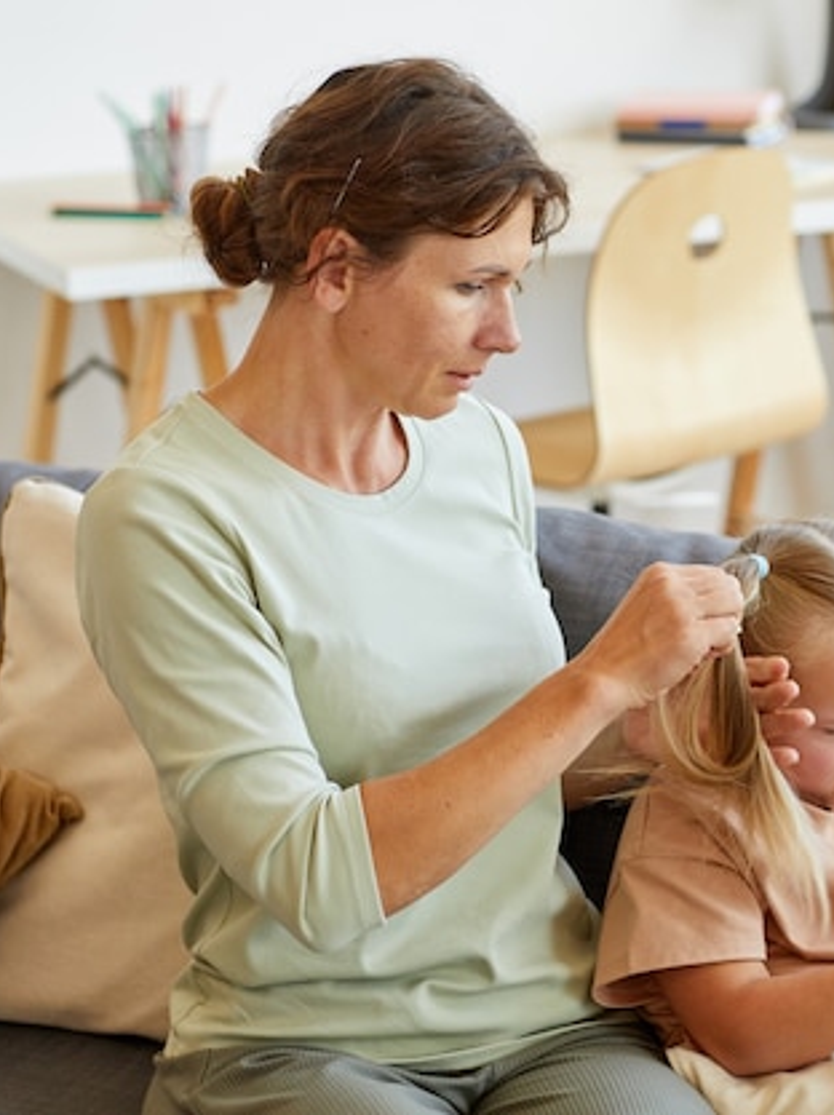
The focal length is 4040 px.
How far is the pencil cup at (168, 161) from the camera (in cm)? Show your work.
Edges: (179, 129), (179, 212)
True span: about 9.1 cm
Span in the image = 212 - 129 = 83 px
Distance = focal length * true span / span in the image = 4040 * 9.1 / 83 = 442.9 cm
